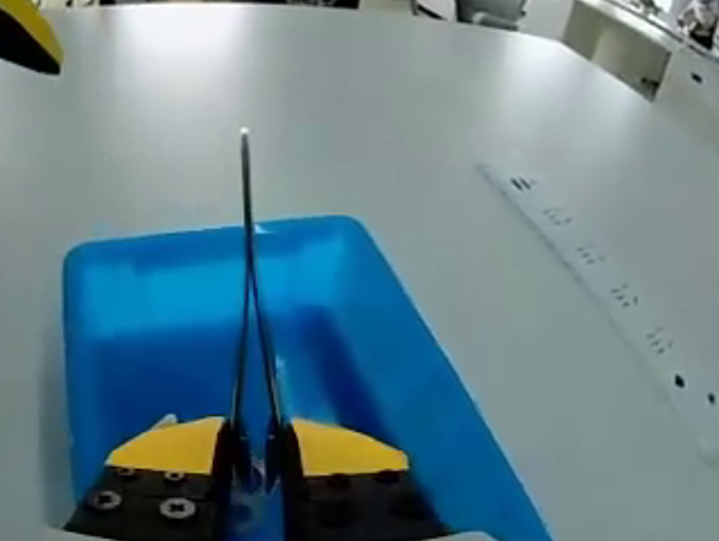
### How far from the camera would you say the point at (353, 62) is, in m? Roughly is fine. Reply in plain English.
Roughly 0.50 metres.

### Check whether the container at (130, 333) lies at a greater depth than the point at (175, 494). Yes or no?
yes

### does the point at (396, 35) sit closer to the lens than the point at (579, 524) does
Yes or no?
no

### Distance from camera to the point at (478, 57) minus distance to the point at (114, 485): what is it, in m? Roughly is fine. Reply in plain English.
About 0.56 metres further away.

### Camera-to-point at (609, 177) range, in m? Roughly is fine. Reply in plain English.
I'd say 0.44 metres.

### Tell me how far it is between the point at (579, 524) and the container at (130, 333). Report lengths in m. Roughly is fine. Reply in plain English.
They're about 0.22 metres apart.

